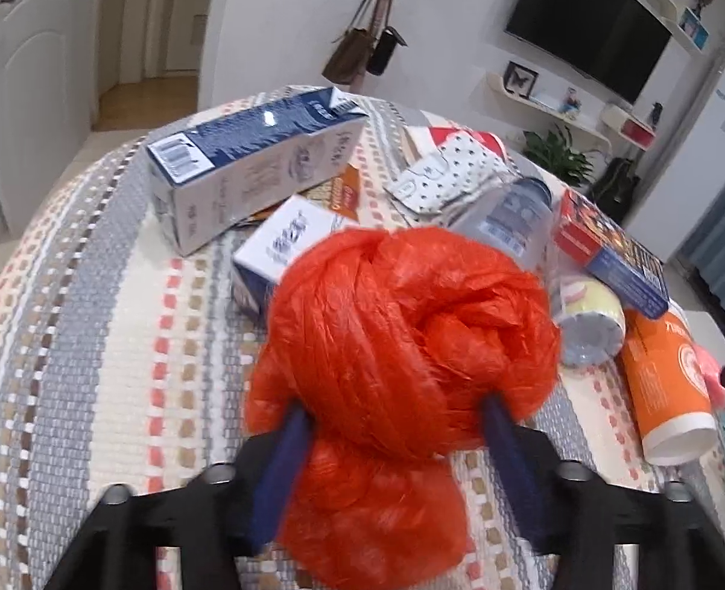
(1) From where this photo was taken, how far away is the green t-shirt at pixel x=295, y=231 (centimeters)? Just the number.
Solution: no green t-shirt in view
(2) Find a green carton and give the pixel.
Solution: no green carton visible
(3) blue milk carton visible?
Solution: yes
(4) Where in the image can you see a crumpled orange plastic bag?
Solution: x=399, y=368
